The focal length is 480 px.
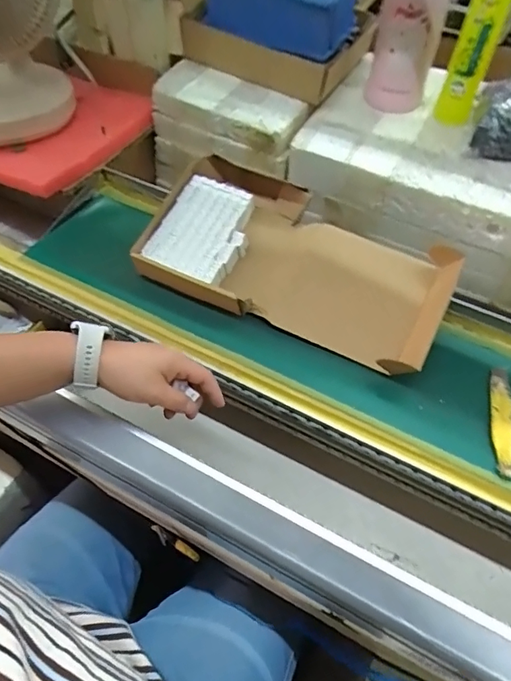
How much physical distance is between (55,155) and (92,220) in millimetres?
125

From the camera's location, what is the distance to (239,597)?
0.530 meters

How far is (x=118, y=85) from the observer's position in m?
0.767

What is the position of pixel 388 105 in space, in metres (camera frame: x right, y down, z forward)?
(0.185, -0.324, 0.720)

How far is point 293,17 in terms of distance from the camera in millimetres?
760

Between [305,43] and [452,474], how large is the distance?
0.712 m

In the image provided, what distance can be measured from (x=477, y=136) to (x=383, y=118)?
0.139 metres

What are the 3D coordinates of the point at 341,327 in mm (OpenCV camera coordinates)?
(103, -12, 584)

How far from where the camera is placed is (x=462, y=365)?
0.522m

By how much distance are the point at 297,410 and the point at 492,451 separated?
18.9 cm

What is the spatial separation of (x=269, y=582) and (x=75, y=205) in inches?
20.91

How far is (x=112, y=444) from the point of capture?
1.477ft

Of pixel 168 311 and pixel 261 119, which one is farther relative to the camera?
pixel 261 119

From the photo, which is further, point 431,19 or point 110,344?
point 431,19

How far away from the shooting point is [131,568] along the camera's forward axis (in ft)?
1.996

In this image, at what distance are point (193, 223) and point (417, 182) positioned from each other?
0.291 meters

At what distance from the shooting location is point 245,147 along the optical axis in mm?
731

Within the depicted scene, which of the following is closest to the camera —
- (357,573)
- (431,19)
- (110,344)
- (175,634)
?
(357,573)

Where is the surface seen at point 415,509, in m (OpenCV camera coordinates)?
(0.182, 0.195, 0.537)

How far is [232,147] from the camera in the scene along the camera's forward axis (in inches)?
29.16

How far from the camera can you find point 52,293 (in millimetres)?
559

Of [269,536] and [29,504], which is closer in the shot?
[269,536]

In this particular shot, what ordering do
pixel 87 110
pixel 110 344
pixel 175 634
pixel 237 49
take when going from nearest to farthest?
pixel 110 344
pixel 175 634
pixel 87 110
pixel 237 49
